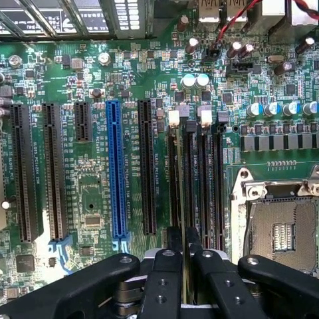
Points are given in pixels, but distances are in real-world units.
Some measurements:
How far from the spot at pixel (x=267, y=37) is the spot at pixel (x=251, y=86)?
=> Roughly 36 millimeters
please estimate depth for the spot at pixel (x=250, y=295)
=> Roughly 78 millimeters
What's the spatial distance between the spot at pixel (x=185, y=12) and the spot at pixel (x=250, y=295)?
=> Roughly 169 millimeters
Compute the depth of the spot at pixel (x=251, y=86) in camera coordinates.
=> Roughly 184 millimeters
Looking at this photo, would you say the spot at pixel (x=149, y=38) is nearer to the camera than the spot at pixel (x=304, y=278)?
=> Nope
